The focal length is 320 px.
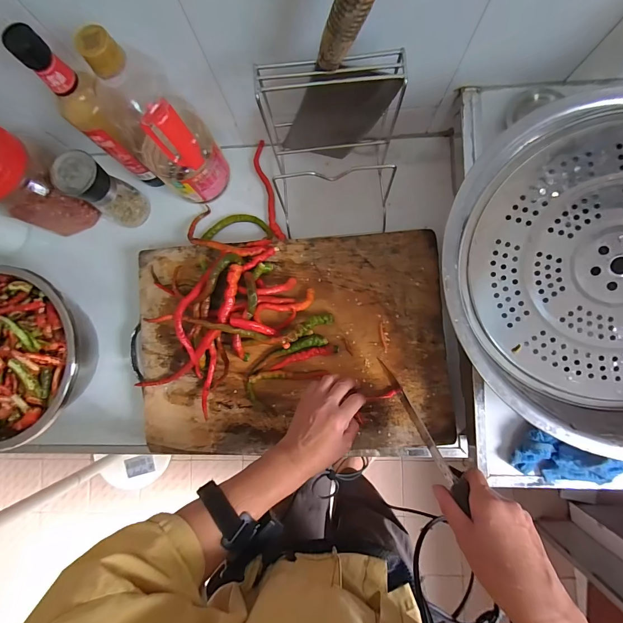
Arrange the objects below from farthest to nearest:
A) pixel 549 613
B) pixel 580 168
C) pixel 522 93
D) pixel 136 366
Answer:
1. pixel 136 366
2. pixel 522 93
3. pixel 580 168
4. pixel 549 613

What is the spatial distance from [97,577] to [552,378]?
45.6 centimetres

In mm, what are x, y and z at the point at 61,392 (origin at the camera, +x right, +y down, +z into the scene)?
(-338, 109, 435)

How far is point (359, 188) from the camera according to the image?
533 millimetres

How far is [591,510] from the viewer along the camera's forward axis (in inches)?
44.27

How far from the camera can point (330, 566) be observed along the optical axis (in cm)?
36.9

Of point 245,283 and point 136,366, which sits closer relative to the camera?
point 245,283

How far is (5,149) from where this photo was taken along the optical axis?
40.7 cm

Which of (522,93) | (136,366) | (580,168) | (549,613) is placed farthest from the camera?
(136,366)

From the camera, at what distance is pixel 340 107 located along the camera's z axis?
1.312 ft

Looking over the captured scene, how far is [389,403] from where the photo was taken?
0.46m

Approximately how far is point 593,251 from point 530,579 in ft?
1.05

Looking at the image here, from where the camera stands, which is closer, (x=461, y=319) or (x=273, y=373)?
(x=461, y=319)

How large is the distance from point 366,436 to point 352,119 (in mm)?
429

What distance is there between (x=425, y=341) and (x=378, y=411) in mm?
122

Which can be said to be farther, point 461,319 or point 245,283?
point 245,283

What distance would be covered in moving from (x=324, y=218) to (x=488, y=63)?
288 millimetres

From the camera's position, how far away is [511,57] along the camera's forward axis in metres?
0.40

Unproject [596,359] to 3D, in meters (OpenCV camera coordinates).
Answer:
(0.311, 0.053, 0.351)

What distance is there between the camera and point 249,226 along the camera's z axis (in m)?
0.58

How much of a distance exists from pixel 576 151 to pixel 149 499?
1.51 meters

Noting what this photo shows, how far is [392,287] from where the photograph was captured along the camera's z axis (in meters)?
0.47

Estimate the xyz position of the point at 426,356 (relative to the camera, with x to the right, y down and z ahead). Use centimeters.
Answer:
(16.4, 6.4, 45.9)
